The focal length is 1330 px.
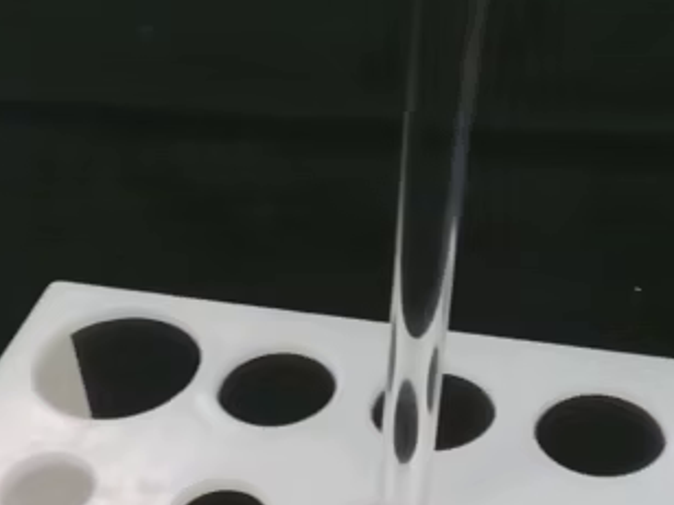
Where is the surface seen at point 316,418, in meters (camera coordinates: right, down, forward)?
(-0.004, 0.029, 0.229)

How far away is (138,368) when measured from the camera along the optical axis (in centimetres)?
26.0

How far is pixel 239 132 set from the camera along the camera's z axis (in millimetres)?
471

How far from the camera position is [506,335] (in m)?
0.378

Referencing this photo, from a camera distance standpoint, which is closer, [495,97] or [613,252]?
[613,252]

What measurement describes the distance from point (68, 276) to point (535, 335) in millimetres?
143

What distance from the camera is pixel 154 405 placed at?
0.823ft

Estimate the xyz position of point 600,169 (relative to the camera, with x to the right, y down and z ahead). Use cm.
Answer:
(8.5, -2.7, 43.8)

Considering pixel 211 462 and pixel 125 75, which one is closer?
pixel 211 462

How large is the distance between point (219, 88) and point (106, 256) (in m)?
0.103

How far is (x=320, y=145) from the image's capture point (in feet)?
1.511

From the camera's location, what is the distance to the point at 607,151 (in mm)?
446

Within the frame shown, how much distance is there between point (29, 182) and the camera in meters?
0.454

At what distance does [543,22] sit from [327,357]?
30.4 centimetres

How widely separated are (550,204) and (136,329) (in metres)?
0.199

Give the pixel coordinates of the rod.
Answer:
(427, 269)

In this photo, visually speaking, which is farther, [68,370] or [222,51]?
[222,51]

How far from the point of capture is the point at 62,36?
0.534m
